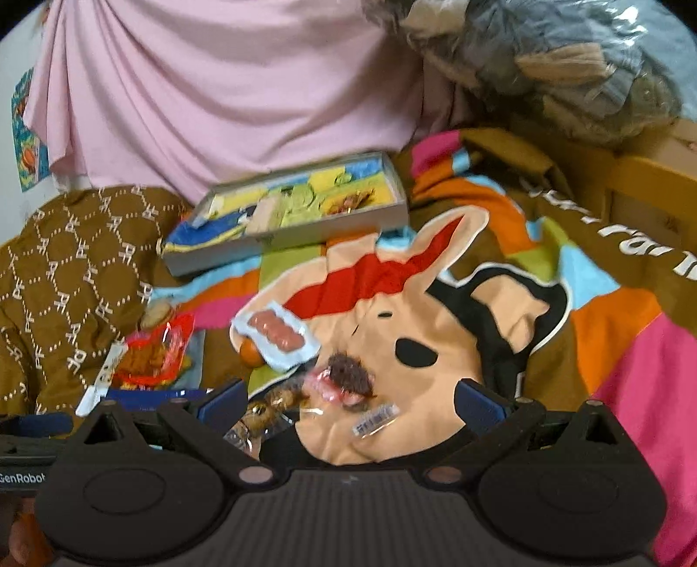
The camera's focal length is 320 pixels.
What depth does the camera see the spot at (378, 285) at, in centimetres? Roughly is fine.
About 35cm from the camera.
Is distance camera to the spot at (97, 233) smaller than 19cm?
No
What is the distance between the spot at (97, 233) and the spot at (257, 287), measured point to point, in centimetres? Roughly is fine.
They're about 33cm apart.
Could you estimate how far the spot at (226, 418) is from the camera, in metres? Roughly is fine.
Maybe 0.11m.
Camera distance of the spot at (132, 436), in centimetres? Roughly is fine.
The spot at (132, 436) sits about 6cm away.
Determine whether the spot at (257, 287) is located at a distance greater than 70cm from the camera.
No
